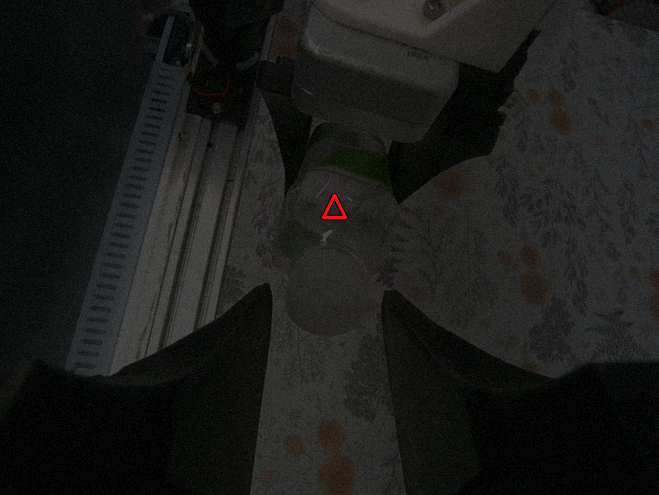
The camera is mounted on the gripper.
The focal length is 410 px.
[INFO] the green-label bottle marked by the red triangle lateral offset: right 0.3 cm
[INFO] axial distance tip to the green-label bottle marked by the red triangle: 4.9 cm
